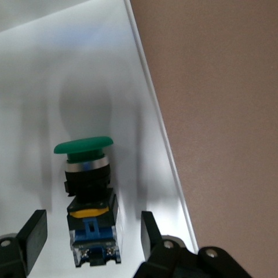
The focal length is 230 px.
What left/right and up/down correction puts the button seen at (87, 194) dead ahead of the jaws, in cm? Adjust 0.4 cm to the left and 2.8 cm up.
So how far away from us is the button seen at (87, 194) in this picture, in cm? Close to 14.1 cm.
